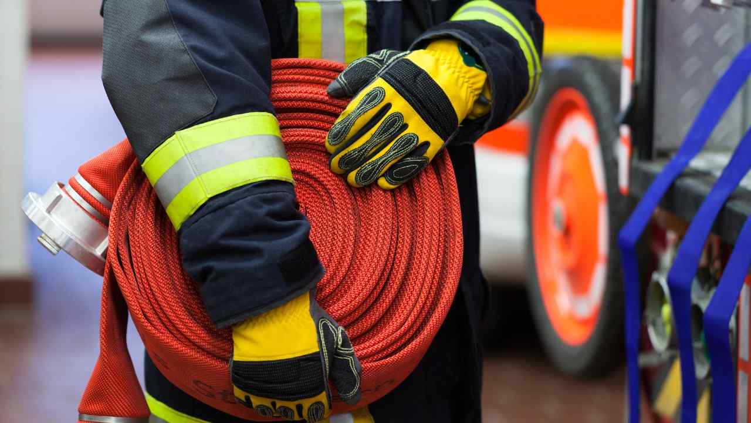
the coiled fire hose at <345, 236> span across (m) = 0.43
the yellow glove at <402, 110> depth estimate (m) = 1.88
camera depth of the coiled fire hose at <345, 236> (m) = 1.91
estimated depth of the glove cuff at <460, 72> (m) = 1.92
